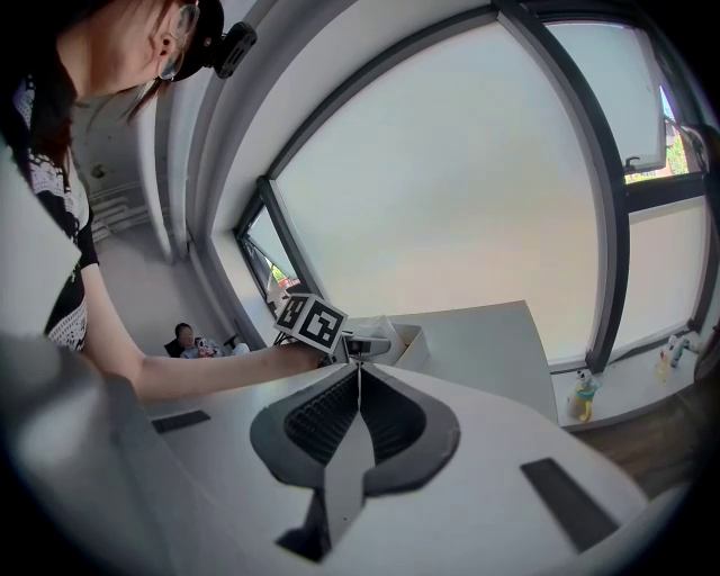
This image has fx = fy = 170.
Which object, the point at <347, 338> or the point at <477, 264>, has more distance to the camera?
the point at <477, 264>
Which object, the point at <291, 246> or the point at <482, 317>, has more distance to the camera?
the point at <291, 246>
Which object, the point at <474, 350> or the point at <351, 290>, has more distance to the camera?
the point at <351, 290>
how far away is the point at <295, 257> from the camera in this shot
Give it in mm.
1136 mm
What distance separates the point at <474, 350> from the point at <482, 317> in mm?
113 mm
